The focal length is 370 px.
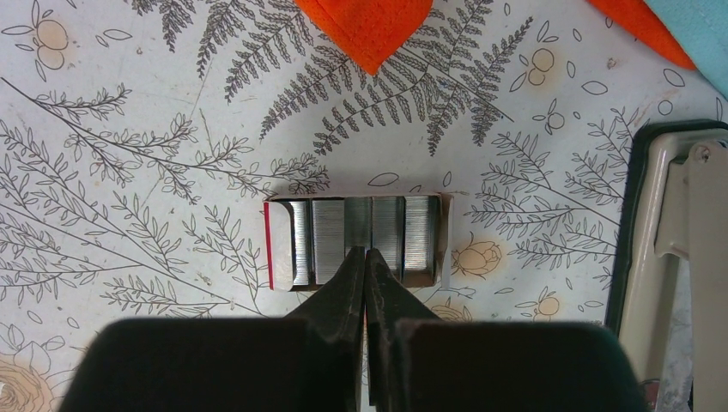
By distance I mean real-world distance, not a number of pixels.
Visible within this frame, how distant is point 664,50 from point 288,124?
138 millimetres

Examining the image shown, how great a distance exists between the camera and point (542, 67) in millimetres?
141

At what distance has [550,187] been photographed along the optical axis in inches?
6.13

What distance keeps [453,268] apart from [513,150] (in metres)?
0.06

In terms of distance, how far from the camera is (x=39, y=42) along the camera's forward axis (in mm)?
129

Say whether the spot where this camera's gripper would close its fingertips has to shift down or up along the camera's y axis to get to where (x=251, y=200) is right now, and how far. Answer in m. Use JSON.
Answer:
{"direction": "up", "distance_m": 0.022}

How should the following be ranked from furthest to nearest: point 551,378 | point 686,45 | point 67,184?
point 67,184, point 686,45, point 551,378

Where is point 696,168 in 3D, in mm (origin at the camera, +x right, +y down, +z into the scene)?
(118, -15, 132)

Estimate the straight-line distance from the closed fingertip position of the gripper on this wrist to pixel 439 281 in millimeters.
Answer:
39

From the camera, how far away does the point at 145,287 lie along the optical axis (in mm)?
159

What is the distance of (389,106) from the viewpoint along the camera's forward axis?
0.14 meters

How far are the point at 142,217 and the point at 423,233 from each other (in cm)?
11.4

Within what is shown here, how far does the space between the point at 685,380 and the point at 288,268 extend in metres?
0.19

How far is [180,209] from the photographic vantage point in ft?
0.49

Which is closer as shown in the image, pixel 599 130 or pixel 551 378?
pixel 551 378

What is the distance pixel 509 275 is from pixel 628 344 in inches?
2.59

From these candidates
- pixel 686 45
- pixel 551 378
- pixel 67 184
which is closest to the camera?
pixel 551 378

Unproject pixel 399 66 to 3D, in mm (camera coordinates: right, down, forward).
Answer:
(12, -54, 138)

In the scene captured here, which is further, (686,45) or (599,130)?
(599,130)

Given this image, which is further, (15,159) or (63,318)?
(63,318)

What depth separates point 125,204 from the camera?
0.485 feet

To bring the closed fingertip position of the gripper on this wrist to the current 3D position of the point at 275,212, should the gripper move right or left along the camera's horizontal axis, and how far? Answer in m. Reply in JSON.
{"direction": "left", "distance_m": 0.034}

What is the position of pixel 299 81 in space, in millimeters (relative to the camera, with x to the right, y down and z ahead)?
(-25, -48, 138)

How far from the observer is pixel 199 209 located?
15.0 cm

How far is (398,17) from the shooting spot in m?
0.12

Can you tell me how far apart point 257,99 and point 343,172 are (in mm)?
42

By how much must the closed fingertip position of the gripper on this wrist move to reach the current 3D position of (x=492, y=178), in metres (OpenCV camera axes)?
(0.052, -0.032, 0.004)
